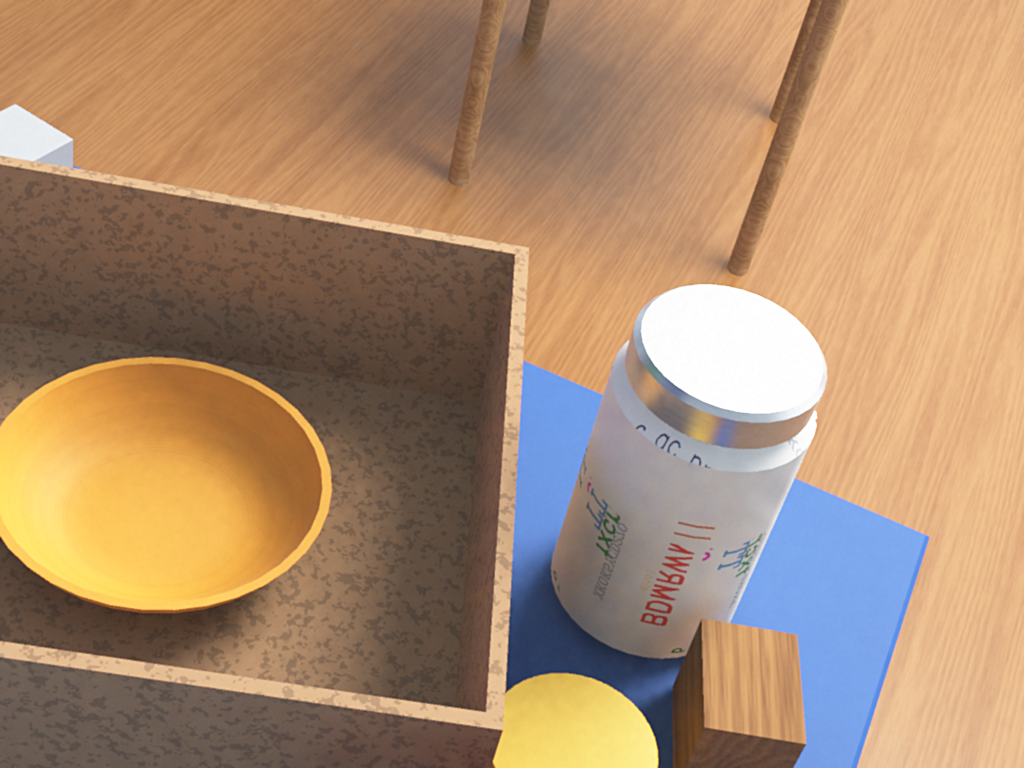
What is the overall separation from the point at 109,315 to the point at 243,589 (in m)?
0.142

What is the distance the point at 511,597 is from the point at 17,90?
173.3 cm

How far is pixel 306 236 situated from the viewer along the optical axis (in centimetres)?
56.4

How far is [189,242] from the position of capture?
568 mm

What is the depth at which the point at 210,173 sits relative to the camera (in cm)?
205.5

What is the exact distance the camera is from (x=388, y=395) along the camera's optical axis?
23.91 inches

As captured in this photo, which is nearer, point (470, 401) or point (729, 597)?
point (729, 597)

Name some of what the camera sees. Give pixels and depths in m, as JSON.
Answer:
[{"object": "bowl", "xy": [160, 484], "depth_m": 0.551}]

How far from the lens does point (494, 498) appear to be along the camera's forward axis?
1.631 feet

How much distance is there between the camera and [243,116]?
7.067 ft

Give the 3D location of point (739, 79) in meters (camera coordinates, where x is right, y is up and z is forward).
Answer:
(0.340, 0.455, 2.454)

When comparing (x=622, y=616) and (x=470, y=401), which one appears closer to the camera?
(x=622, y=616)

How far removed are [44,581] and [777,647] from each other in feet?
0.757

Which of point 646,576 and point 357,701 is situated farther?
point 646,576

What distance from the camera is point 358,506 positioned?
56.5 centimetres

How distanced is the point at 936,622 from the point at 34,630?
1.381 meters

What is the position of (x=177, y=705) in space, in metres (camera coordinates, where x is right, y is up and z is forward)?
(-0.086, -0.082, 0.422)

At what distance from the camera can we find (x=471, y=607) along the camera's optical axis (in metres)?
0.512
